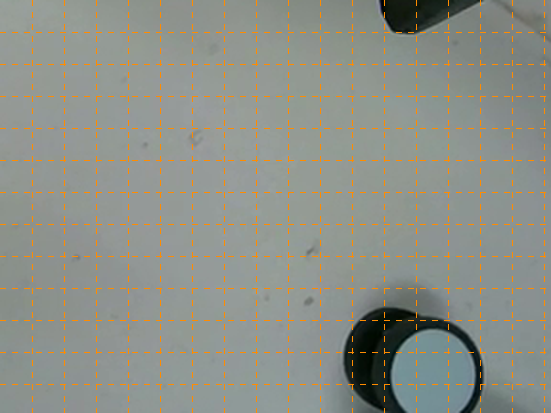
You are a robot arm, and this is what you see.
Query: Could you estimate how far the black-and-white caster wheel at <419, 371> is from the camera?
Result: 395mm
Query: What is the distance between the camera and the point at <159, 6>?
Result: 362mm
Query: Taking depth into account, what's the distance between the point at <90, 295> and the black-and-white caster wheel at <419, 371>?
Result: 165mm
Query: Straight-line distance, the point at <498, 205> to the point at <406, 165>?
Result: 69mm
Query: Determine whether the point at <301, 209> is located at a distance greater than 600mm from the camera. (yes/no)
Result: no
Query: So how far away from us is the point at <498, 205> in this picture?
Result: 472mm
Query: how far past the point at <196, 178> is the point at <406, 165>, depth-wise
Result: 58mm
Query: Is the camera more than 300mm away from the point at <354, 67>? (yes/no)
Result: yes
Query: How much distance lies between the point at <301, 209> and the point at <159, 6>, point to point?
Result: 130mm
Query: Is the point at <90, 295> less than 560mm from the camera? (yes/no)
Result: yes
